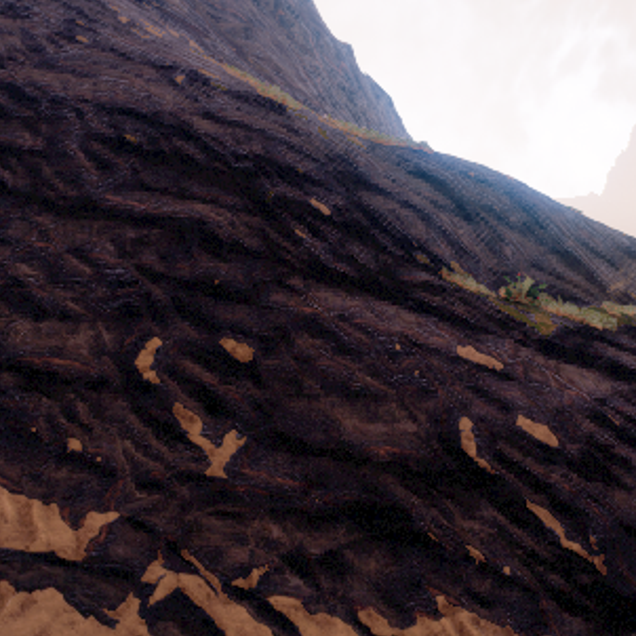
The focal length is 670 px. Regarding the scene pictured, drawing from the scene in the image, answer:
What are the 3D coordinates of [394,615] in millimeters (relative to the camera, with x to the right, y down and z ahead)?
(491, 1793, 4439)

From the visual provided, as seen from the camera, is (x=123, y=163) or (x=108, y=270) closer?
(x=108, y=270)

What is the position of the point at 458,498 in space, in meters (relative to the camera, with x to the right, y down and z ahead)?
(1.14, 1.40, 5.61)

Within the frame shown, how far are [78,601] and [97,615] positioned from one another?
0.15 m

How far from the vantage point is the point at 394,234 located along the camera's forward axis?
10.3 meters

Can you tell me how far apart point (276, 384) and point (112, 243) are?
2.86m

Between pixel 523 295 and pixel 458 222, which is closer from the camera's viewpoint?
pixel 523 295

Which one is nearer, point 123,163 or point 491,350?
point 491,350

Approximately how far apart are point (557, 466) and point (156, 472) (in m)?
3.51

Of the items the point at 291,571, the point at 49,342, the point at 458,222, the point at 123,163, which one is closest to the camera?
the point at 291,571

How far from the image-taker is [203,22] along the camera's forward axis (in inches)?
982

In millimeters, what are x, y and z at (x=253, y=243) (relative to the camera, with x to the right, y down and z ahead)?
(-782, -971, 8403)

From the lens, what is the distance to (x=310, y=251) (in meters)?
8.59

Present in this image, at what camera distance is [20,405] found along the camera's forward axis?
5.48m

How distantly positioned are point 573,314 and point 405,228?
289 centimetres

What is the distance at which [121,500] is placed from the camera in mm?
4823

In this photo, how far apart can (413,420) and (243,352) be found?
175 centimetres

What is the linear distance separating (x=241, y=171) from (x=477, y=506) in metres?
6.27

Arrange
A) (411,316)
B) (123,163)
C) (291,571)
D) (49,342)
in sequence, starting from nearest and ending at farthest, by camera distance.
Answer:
(291,571), (49,342), (411,316), (123,163)

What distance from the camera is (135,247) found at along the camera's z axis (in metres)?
7.88

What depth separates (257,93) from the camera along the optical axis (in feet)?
46.0

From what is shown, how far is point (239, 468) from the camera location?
17.6ft

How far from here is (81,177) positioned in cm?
888
